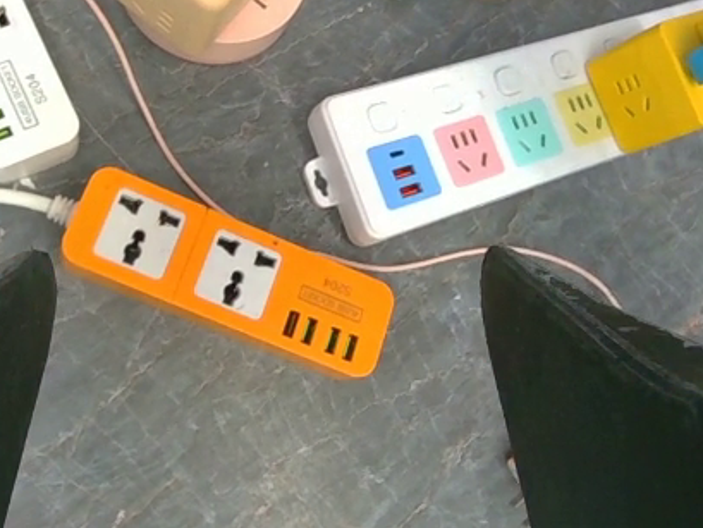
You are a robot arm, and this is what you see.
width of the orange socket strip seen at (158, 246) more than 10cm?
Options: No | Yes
No
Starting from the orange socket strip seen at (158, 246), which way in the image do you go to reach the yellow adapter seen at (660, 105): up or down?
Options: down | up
up
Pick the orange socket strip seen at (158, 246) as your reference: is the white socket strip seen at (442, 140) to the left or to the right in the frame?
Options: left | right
right
